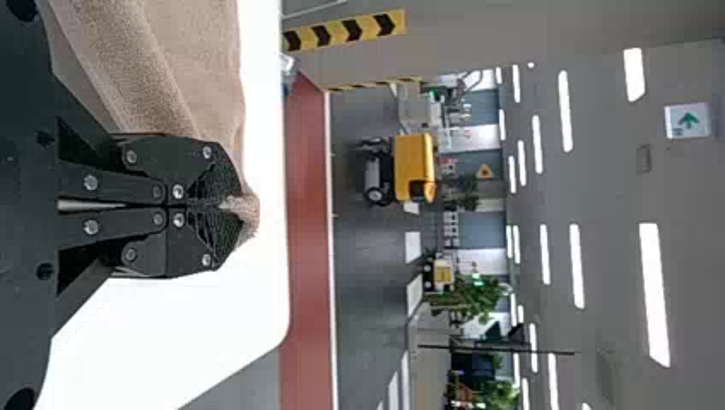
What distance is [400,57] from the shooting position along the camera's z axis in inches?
94.69

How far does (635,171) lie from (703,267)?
1254 mm

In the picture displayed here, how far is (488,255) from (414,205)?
22.152 ft

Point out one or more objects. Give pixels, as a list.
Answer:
- towel (161, 69)

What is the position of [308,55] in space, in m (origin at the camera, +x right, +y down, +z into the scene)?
(-0.380, -0.947, 2.366)

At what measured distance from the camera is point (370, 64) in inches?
98.61

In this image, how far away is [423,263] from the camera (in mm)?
8816

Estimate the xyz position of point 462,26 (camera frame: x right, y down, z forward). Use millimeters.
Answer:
(528, -992, 2068)

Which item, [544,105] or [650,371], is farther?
[544,105]

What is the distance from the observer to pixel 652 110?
3219mm

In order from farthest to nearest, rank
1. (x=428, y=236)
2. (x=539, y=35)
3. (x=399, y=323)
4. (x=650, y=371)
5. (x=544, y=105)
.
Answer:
(x=428, y=236) → (x=544, y=105) → (x=399, y=323) → (x=650, y=371) → (x=539, y=35)

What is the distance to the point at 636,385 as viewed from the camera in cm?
380.8

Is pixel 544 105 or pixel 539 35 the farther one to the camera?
pixel 544 105

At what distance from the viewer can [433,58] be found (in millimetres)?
2455

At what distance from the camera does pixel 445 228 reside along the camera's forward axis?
1388.4 centimetres

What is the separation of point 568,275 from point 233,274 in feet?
22.841

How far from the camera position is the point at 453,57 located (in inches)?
95.62

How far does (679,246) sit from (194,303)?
3.673 metres
